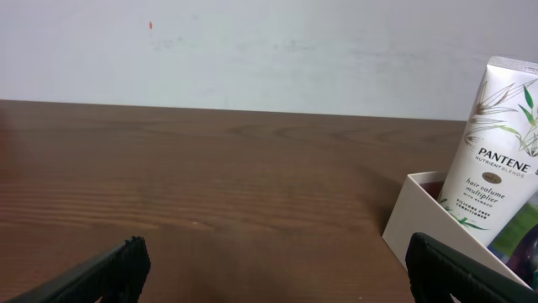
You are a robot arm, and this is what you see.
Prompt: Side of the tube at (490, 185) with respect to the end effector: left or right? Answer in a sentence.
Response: Relative to the gripper, the tube at (490, 185) is on the right.

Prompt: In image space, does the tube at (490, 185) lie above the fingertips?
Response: Yes.

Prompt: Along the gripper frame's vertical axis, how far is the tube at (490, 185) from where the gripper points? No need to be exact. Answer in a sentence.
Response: The TCP, moving up or down in the end effector's frame to center on the tube at (490, 185), needs to go 0.05 m down.

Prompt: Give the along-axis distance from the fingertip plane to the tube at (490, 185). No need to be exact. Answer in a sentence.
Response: The approach-axis offset between the TCP and the tube at (490, 185) is 0.11 m.

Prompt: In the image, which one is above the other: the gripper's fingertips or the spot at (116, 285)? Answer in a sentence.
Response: The gripper's fingertips appear above the spot at (116, 285) in the image.

